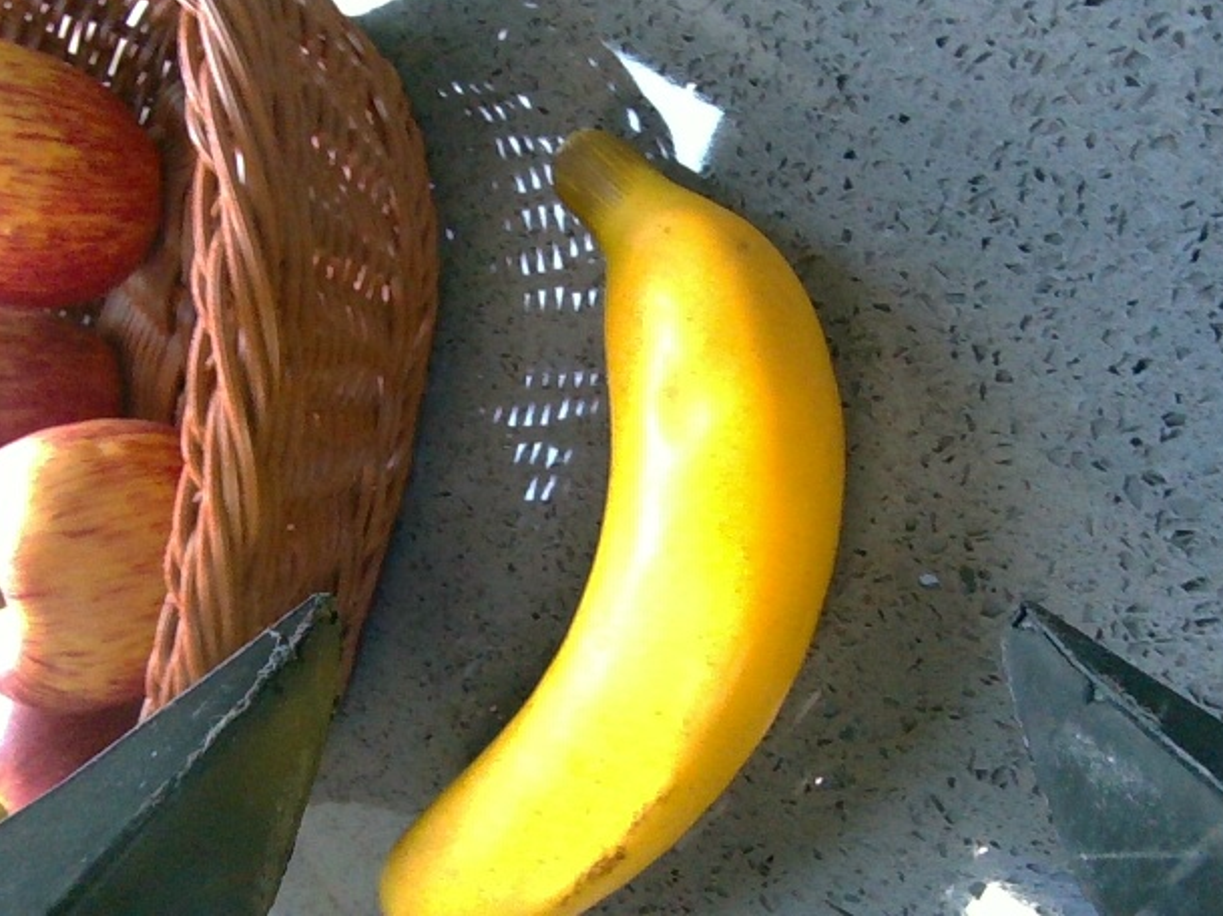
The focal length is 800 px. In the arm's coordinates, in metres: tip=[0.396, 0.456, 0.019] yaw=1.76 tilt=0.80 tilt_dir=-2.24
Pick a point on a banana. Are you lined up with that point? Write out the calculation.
Banana: pixel (667, 683)
Where the gripper would land if lowered vertically: (747, 600)
Gap right in the image ≈ -0.013 m
Gap up in the image ≈ -0.015 m
Image right, in the arm's axes = (cos(yaw), sin(yaw)) = (cos(1.76), sin(1.76)) = (-0.188, 0.982)
Image up, in the arm's axes = (-sin(yaw), cos(yaw)) = (-0.982, -0.188)
Move = gap right × image right + gap up × image up = -0.013 × (-0.188, 0.982) + (-0.015) × (-0.982, -0.188) = (0.017, -0.010) m
New position = tip + move = (0.396, 0.456) + (0.017, -0.010) = (0.413, 0.446) m
Length of the move = √(0.017² + (-0.010)²) = 0.01972 m
Lined up (within 0.02 m)? 0.01972 < 0.02, so yes
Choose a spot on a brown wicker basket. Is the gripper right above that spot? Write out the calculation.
Brown wicker basket: pixel (270, 328)
Where the gripper would land if lowered vertically: (747, 600)
Gap right in the image ≈ -0.070 m
Gap up in the image ≈ 0.042 m
Image right, in the arm's axes = (cos(yaw), sin(yaw)) = (cos(1.76), sin(1.76)) = (-0.188, 0.982)
Image up, in the arm's axes = (-sin(yaw), cos(yaw)) = (-0.982, -0.188)
Move = gap right × image right + gap up × image up = -0.070 × (-0.188, 0.982) + 0.042 × (-0.982, -0.188) = (-0.028, -0.077) m
New position = tip + move = (0.396, 0.456) + (-0.028, -0.077) = (0.368, 0.379) m
Length of the move = √((-0.028)² + (-0.077)²) = 0.082 m
Lined up (within 0.02 m)? 0.082 ≥ 0.02, so no
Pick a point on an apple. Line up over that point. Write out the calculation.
Apple: pixel (69, 509)
Where the gripper would land if lowered vertically: (747, 600)
Gap right in the image ≈ -0.146 m
Gap up in the image ≈ 0.009 m
Image right, in the arm's axes = (cos(yaw), sin(yaw)) = (cos(1.76), sin(1.76)) = (-0.188, 0.982)
Image up, in the arm's axes = (-sin(yaw), cos(yaw)) = (-0.982, -0.188)
Move = gap right × image right + gap up × image up = -0.146 × (-0.188, 0.982) + 0.009 × (-0.982, -0.188) = (0.019, -0.145) m
New position = tip + move = (0.396, 0.456) + (0.019, -0.145) = (0.415, 0.311) m
Length of the move = √(0.019² + (-0.145)²) = 0.146 m
Lined up already (within 0.02 m)? 0.146 ≥ 0.02, so no
